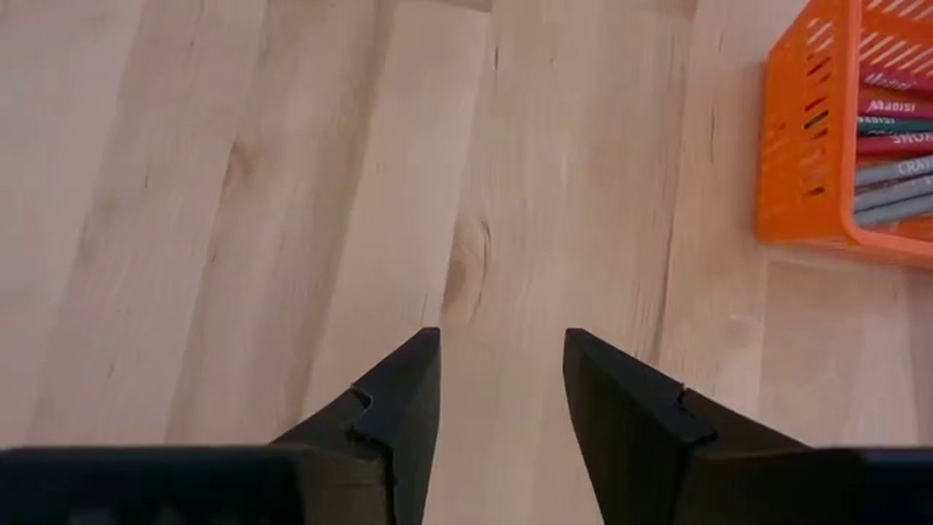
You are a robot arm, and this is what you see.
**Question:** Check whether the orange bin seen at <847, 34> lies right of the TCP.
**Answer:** Yes.

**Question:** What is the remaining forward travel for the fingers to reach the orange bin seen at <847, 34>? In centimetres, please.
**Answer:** 8.0 centimetres.

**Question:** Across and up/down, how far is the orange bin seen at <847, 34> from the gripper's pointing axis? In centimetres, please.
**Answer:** 11.8 centimetres right, then 7.3 centimetres up.

